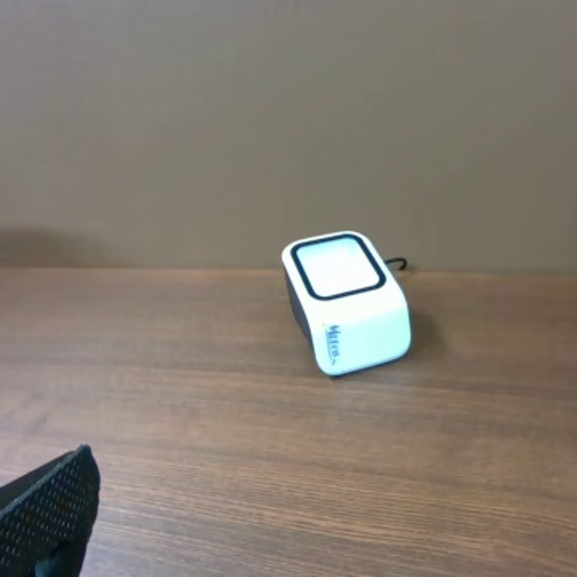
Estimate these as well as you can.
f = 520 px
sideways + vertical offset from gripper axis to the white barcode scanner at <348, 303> 0.003 m to the left and 0.126 m down
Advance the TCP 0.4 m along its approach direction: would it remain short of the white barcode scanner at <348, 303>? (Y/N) N
